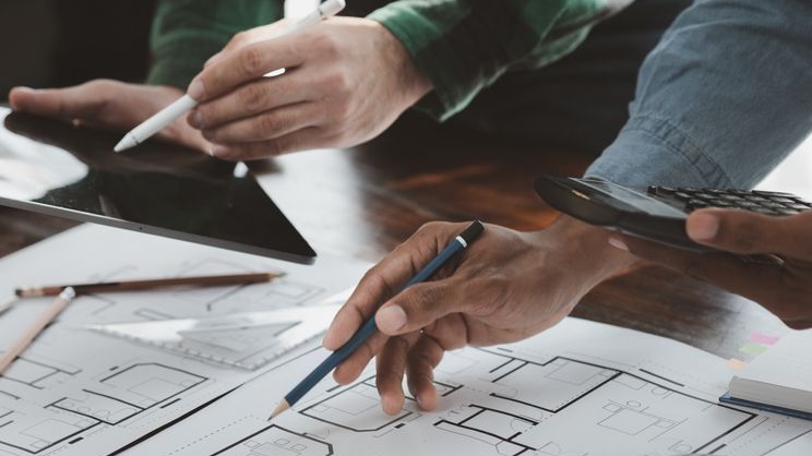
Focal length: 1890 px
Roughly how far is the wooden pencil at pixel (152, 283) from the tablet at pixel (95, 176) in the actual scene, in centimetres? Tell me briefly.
Roughly 7.9 centimetres.
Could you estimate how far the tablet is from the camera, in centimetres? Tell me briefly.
Approximately 116.7 centimetres.
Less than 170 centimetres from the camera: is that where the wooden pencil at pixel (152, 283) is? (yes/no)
Yes.
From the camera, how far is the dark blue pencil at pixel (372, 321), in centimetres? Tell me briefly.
Somewhere near 101.1 centimetres.
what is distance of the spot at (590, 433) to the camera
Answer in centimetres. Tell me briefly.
About 98.8 centimetres from the camera.
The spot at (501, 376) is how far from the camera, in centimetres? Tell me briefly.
It's roughly 105.5 centimetres from the lens.
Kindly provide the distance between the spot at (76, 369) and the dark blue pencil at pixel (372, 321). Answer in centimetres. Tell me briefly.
Estimated: 18.6 centimetres.
